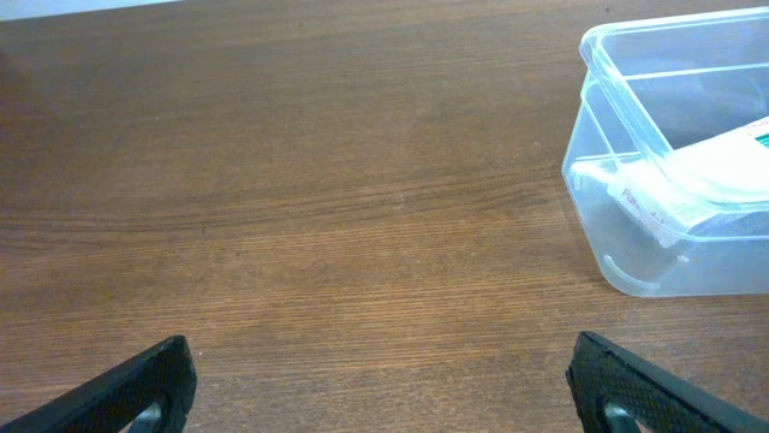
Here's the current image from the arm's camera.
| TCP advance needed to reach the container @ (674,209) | 8cm |
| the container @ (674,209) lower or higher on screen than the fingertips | Higher |
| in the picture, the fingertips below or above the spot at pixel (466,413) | Above |
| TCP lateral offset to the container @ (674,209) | Right: 12cm |
